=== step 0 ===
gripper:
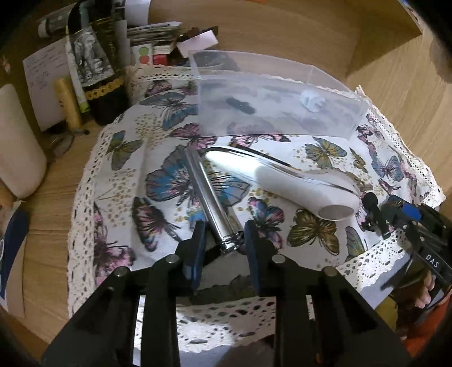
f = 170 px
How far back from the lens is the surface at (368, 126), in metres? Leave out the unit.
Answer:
0.296
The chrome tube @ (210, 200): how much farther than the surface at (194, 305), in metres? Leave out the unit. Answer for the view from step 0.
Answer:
0.045
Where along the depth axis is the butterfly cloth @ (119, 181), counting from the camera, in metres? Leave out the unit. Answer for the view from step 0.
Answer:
0.140
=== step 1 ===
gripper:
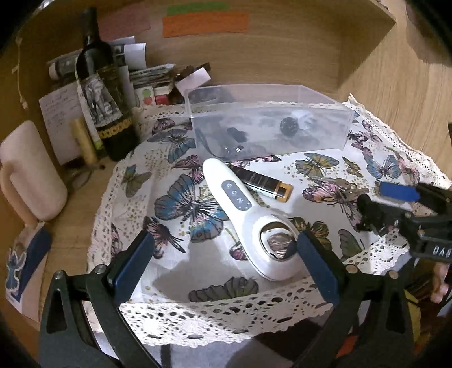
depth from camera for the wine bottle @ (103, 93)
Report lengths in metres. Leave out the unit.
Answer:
0.185
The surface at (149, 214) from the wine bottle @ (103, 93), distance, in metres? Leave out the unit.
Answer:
0.195
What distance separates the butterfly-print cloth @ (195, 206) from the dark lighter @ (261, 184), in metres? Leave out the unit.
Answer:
0.075
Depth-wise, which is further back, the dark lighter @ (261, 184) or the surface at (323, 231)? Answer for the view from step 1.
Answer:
dark lighter @ (261, 184)
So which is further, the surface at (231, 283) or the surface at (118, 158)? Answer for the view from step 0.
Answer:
surface at (118, 158)
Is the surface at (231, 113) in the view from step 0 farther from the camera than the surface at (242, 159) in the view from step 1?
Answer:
no
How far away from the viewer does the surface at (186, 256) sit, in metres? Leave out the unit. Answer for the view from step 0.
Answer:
0.080
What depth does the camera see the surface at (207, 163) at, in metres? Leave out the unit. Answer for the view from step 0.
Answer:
0.168
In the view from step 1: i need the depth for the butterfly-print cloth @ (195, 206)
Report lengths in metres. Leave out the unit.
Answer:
0.179
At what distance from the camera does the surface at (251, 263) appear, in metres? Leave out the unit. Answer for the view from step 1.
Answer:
0.130
